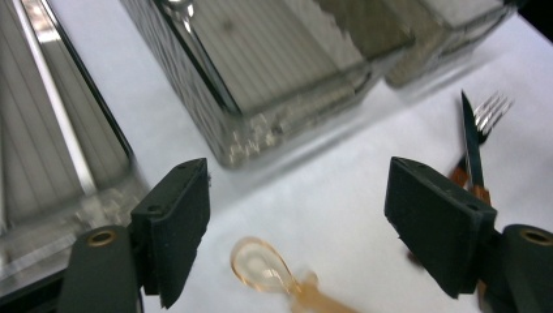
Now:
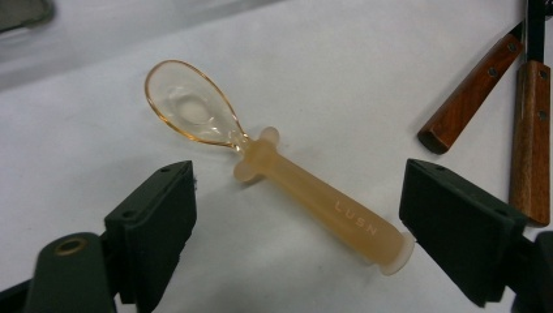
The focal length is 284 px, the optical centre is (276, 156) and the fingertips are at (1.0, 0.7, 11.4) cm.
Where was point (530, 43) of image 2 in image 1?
[472, 174]
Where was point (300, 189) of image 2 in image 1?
out of view
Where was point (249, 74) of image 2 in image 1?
[289, 229]
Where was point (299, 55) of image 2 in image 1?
[319, 207]
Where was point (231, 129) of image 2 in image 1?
[287, 280]
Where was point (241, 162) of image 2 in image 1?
[295, 301]
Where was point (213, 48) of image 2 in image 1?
[262, 213]
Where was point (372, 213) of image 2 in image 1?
out of view
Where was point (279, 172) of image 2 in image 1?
[323, 306]
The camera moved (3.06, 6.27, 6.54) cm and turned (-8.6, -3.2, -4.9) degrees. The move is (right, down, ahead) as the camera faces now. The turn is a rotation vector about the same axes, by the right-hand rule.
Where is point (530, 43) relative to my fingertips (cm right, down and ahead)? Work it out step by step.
In image 1: (472, 174)
Lens distortion: small
Without the rotation = (472, 174) rotated by (8.6, 3.2, 4.9) degrees = (495, 149)
Parallax in y = 149 - 43 = 106 px
Pixels from centre = 149 - 156 = -7 px
Depth = (focal length · move down - pixels from centre · move ahead) / parallax = (284 · 6.27 - (-7) · 6.54) / 106 = (1780.68 - (-45.78)) / 106 = 1826.46 / 106 = 17.2 cm
Right of the camera ≈ 15.5 cm
Down from the camera ≈ -7.0 cm
Offset = (right, down, depth) - fingertips = (15.5, -7.0, 17.2) - (1.0, 0.7, 11.4) = (14.5, -7.7, 5.8) cm
Between the fingers? no
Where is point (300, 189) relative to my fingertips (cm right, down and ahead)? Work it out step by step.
In image 1: out of view, so can't triangulate
Depth ≈ 12.0 cm
Right of the camera = (x - centre x) · depth / focal length = (300 - 276) · 12.0 / 284 = 1.0 cm
Down from the camera = (y - centre y) · depth / focal length = (189 - 156) · 12.0 / 284 = 1.4 cm
Offset = (right, down, depth) - fingertips = (1.0, 1.4, 12.0) - (1.0, 0.7, 11.4) = (0.0, 0.7, 0.6) cm
Between the fingers? yes
